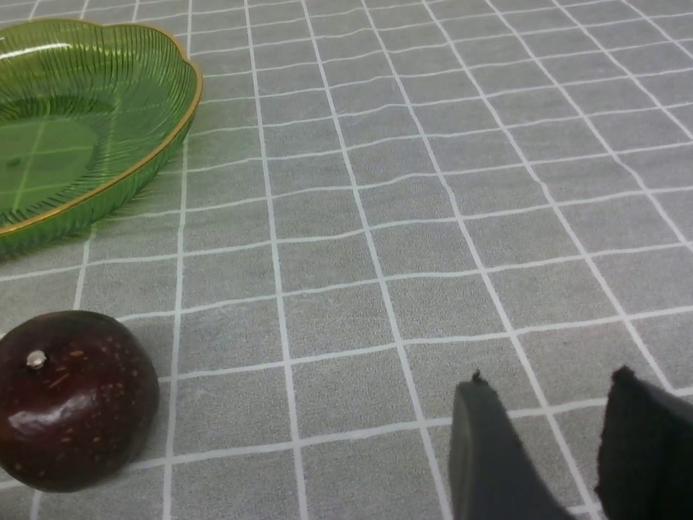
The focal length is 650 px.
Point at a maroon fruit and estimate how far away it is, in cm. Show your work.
Location: (68, 396)
Opposite edges: (27, 321), (105, 477)
Apparent span = sqrt((105 - 27)**2 + (477 - 321)**2) = 174 px
Actual span ~ 6.4 cm
Depth = focal length * actual span / apparent span = 650 * 6.4 / 174 = 23.9 cm
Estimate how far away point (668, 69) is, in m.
0.430
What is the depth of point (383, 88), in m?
0.452
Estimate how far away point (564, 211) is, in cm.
33.9
